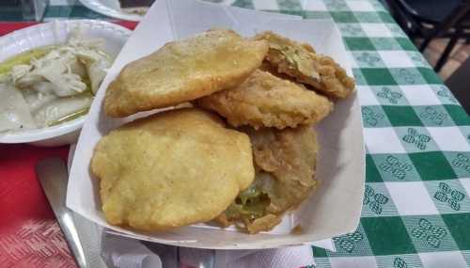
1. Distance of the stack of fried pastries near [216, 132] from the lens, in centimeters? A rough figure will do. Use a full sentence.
From the viewpoint of this photo, the stack of fried pastries near [216, 132] is 41 cm away.
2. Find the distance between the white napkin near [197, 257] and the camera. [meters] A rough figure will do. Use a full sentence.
From where the picture was taken, the white napkin near [197, 257] is about 0.40 m away.
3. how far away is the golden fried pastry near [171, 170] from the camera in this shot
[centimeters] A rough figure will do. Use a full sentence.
The camera is separated from the golden fried pastry near [171, 170] by 38 cm.
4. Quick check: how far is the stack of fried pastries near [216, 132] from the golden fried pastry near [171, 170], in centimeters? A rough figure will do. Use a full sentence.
A string stretched from the stack of fried pastries near [216, 132] to the golden fried pastry near [171, 170] would measure 4 cm.
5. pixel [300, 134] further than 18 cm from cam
Yes.
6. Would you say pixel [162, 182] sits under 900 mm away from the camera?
Yes.
